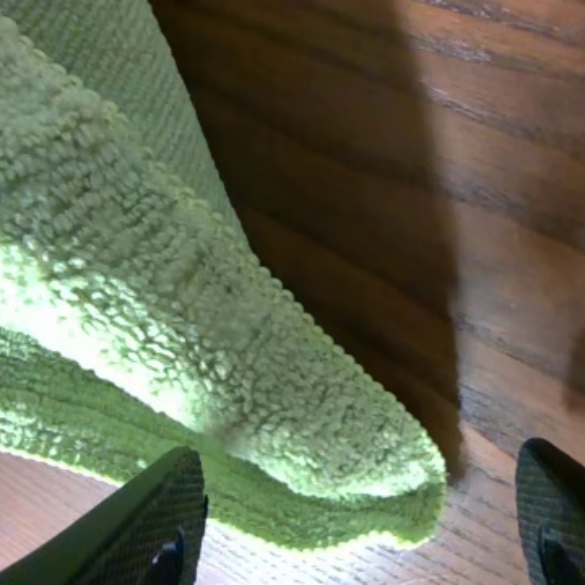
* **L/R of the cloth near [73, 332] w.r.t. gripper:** left
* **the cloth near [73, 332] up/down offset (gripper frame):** up: 0.031 m
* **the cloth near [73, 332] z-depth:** 0.081 m
